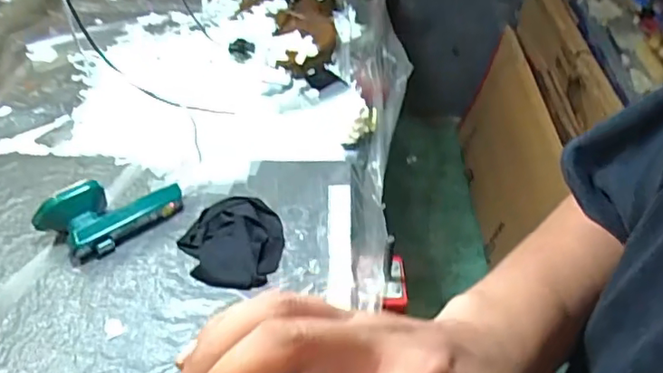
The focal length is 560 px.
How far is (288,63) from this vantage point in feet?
3.350

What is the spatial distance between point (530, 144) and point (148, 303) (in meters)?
1.392

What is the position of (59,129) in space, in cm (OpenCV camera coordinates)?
(-46.9, -9.9, 96.3)

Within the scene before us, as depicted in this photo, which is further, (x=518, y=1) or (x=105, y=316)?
(x=518, y=1)

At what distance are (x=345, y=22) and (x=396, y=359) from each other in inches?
41.49

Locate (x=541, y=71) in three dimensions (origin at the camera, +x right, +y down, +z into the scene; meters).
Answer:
(0.662, -0.364, 1.765)

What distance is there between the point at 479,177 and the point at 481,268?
29.4cm

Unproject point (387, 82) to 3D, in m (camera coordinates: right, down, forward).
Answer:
(0.101, -0.188, 1.013)

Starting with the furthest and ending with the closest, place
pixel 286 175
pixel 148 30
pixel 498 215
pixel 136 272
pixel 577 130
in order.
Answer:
1. pixel 498 215
2. pixel 577 130
3. pixel 148 30
4. pixel 286 175
5. pixel 136 272

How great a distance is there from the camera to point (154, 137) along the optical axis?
3.016 feet

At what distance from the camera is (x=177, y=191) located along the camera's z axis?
0.804m

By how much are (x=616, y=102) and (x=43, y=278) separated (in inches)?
49.45

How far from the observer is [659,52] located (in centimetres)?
129.0

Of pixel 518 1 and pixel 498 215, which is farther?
pixel 518 1

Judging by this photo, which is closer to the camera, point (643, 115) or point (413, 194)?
point (643, 115)

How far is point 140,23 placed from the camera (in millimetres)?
1193

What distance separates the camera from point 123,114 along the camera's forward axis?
983mm

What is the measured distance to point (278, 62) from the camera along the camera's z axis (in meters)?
1.012

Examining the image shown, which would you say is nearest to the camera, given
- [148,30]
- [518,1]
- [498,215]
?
[148,30]

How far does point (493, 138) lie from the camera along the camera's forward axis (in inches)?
70.60

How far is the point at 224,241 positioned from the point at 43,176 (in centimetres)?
34.6

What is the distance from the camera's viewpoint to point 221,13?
1.278m

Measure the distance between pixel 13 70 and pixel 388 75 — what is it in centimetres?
70.2
